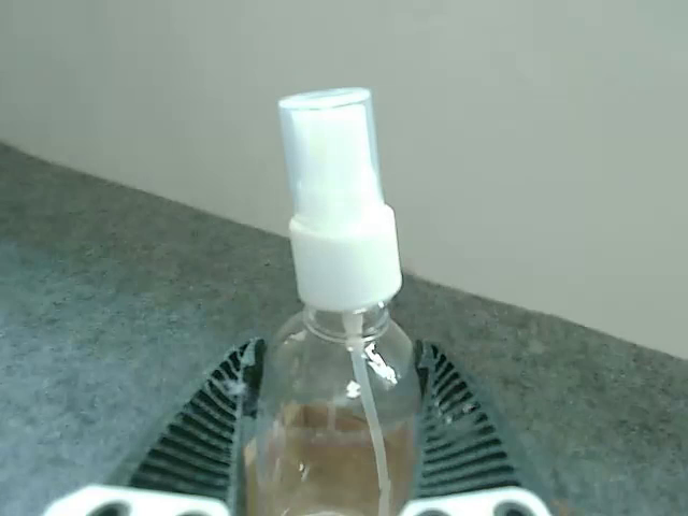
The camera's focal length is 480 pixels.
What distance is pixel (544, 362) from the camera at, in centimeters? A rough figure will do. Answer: 28cm
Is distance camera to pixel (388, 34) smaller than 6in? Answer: Nope
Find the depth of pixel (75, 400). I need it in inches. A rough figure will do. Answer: 9in
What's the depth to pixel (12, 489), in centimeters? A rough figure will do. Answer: 20cm
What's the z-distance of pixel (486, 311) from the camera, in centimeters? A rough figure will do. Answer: 32cm
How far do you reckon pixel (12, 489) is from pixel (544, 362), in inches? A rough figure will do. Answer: 10in
